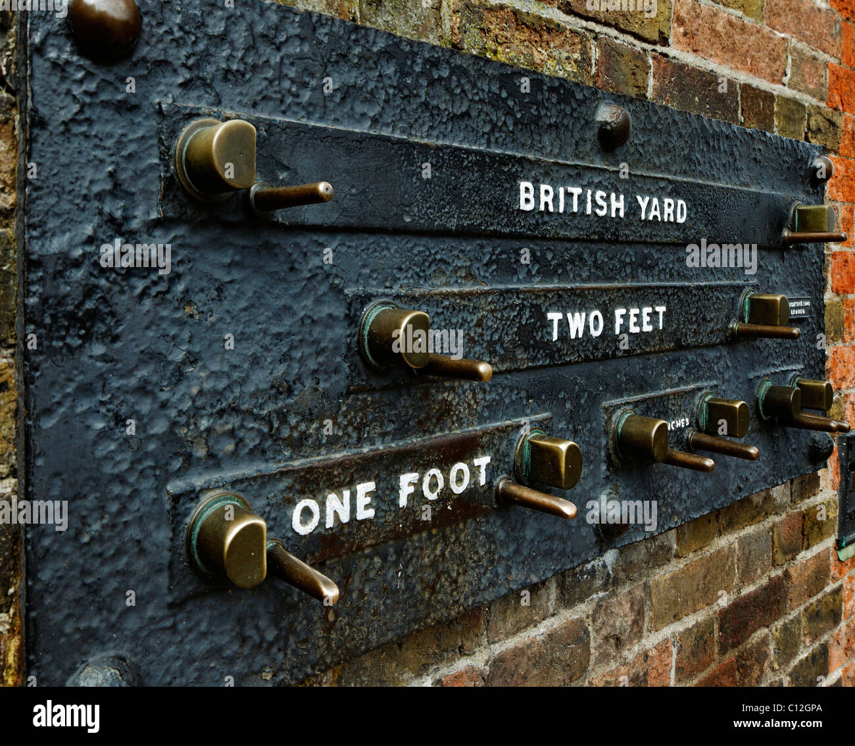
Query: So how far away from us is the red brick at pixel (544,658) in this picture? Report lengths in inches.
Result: Somewhere near 42.3 in.
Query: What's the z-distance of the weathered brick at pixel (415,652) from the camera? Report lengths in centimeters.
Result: It's 96.3 cm away.
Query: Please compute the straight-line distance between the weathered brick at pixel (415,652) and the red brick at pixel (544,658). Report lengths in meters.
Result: Close to 0.189 m.
